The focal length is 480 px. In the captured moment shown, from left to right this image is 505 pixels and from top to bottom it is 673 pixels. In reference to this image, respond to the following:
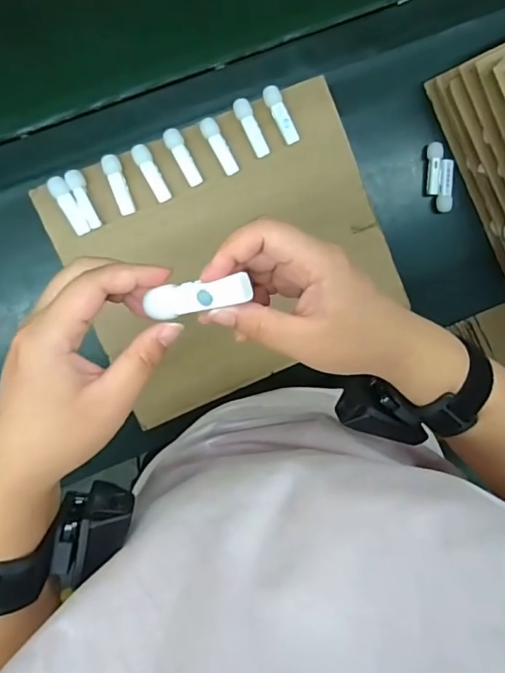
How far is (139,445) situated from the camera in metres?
0.594

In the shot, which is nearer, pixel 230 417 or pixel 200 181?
pixel 230 417

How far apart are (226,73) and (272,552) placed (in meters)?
0.524

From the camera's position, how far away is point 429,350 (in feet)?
0.918

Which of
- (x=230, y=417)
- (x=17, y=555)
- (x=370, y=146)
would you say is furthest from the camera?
(x=370, y=146)

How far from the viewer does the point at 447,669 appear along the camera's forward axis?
187 millimetres

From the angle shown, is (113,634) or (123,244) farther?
(123,244)

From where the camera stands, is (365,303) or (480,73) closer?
(365,303)

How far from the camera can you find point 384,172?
0.580 metres

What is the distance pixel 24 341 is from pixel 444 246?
0.534m

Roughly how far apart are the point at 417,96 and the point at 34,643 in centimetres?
62.4

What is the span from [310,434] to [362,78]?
0.429 m

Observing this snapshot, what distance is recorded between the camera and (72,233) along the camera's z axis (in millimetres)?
530

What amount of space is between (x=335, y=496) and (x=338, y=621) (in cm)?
6.1

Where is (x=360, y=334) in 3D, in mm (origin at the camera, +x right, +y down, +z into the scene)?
(60, -2, 260)

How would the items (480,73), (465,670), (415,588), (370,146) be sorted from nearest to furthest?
(465,670) → (415,588) → (480,73) → (370,146)

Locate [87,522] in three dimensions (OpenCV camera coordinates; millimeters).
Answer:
(-95, 107, 306)

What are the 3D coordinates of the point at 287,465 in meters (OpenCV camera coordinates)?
(0.022, 0.076, 0.300)

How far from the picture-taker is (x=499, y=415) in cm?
32.1

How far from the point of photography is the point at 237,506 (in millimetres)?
280

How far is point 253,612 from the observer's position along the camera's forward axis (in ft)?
0.751

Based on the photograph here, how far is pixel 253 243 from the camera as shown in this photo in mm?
246

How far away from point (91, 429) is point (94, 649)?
94 mm
